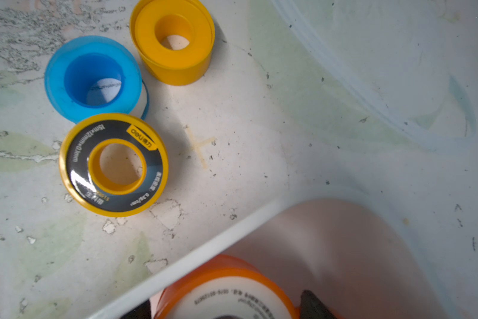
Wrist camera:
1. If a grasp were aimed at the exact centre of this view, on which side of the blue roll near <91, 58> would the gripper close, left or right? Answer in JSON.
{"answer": "right"}
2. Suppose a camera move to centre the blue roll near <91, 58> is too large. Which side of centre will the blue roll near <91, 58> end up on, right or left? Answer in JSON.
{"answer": "right"}
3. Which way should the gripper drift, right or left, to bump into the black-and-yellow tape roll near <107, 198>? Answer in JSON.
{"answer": "left"}
